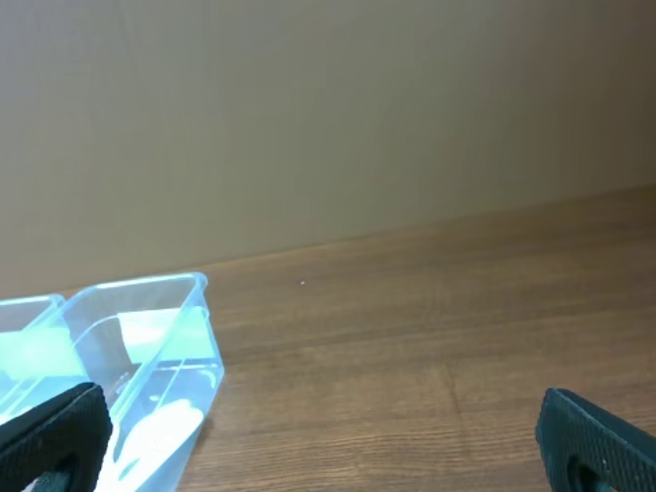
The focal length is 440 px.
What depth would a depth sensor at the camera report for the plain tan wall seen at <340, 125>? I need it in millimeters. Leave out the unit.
554
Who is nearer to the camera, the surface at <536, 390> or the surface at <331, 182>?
surface at <536, 390>
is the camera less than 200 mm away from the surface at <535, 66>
no
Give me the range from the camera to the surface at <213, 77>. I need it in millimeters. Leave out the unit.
528
